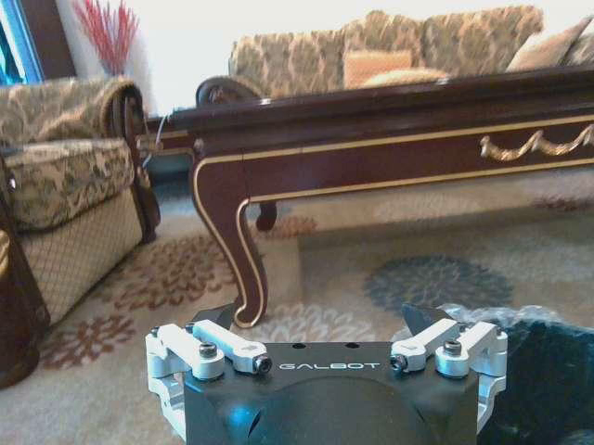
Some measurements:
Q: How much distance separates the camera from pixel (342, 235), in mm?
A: 1404
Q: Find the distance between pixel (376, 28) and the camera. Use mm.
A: 2387
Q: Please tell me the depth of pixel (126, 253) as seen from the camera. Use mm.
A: 1331
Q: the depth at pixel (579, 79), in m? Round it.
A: 0.71
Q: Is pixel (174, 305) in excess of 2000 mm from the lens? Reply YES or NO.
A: NO
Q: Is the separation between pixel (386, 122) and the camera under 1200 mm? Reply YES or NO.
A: YES
